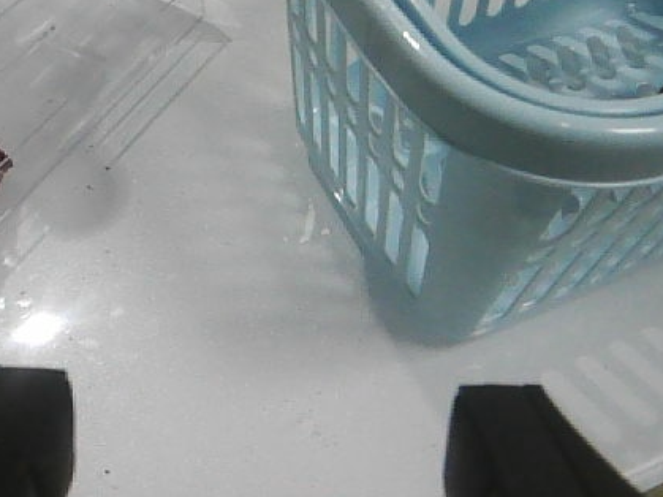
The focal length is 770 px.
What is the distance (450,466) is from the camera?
110mm

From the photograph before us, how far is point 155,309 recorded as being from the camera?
0.374 m

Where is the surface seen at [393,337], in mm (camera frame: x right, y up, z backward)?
(29, -43, -375)

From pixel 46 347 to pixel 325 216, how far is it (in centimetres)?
15.6

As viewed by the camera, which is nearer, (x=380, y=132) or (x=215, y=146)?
(x=380, y=132)

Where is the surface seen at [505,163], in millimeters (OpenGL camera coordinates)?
(46, 22, -211)

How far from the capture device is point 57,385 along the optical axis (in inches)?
4.18

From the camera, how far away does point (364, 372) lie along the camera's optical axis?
36.4 cm

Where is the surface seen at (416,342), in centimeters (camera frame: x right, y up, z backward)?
(4.1, -4.5, -37.5)

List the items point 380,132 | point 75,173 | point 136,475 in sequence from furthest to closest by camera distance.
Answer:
point 75,173, point 136,475, point 380,132

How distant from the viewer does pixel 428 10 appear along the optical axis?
0.224 metres

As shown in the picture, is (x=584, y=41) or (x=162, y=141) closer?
(x=162, y=141)

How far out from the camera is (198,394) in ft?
1.154

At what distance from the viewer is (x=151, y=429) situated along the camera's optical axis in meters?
0.341

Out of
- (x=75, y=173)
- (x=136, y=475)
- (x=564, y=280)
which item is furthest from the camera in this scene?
(x=75, y=173)

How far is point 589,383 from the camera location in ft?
1.211

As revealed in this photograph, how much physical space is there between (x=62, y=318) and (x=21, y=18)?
0.226 m

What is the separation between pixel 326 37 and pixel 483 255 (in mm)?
110

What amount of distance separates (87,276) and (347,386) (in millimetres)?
141

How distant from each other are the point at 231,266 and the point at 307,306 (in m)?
0.044

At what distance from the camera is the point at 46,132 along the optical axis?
433mm

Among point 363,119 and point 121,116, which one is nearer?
point 363,119

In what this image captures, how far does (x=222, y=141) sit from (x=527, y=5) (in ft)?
0.679
